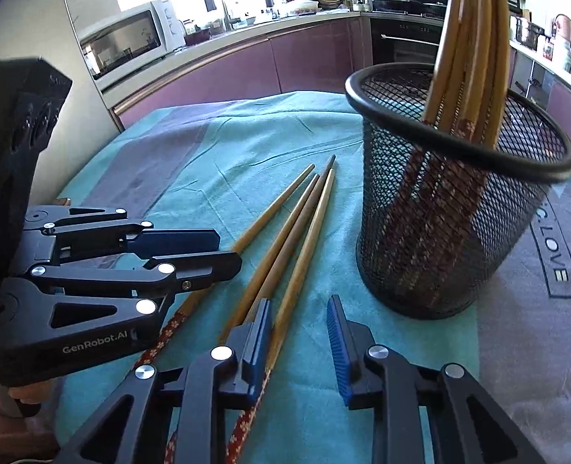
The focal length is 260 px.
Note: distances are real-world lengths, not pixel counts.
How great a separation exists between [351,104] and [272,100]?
258 mm

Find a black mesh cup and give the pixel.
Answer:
[449, 221]

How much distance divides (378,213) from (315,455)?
0.110m

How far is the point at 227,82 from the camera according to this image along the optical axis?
0.762m

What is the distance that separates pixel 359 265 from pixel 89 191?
35.0cm

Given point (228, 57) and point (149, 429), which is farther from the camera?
point (228, 57)

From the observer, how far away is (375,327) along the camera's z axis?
4.44 inches

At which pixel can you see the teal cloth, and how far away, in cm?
(337, 253), 14.4 cm

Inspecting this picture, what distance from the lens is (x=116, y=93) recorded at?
457 mm

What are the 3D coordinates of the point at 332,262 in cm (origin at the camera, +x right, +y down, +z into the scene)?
(2.6, 1.7, 14.1)

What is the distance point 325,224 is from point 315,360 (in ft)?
0.272

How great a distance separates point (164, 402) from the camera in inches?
2.39

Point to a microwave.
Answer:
[124,43]

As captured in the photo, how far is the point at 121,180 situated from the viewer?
0.262m

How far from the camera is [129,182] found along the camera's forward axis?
0.828ft

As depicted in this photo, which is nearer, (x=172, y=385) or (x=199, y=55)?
(x=172, y=385)

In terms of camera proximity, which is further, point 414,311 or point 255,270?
point 255,270

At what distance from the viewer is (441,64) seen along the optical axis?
8.0 cm

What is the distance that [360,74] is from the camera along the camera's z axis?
0.082m

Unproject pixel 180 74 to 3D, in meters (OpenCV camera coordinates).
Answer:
(-0.308, -0.459, 0.597)
